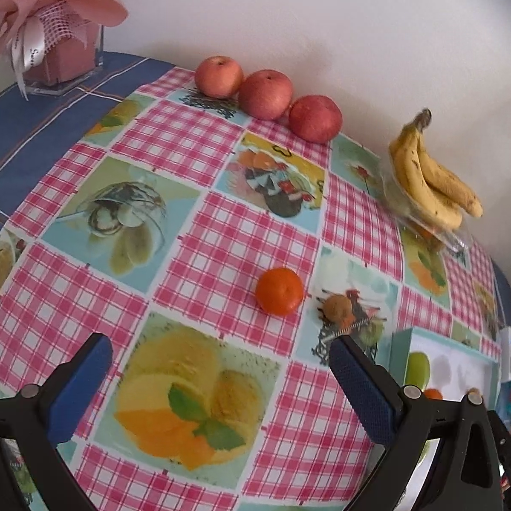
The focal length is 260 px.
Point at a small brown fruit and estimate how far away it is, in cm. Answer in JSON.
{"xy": [338, 307], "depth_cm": 20.9}
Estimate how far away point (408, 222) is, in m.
0.310
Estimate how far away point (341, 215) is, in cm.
27.8
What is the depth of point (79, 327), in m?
0.177
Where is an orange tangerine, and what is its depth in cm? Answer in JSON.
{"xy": [279, 291], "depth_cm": 19.3}
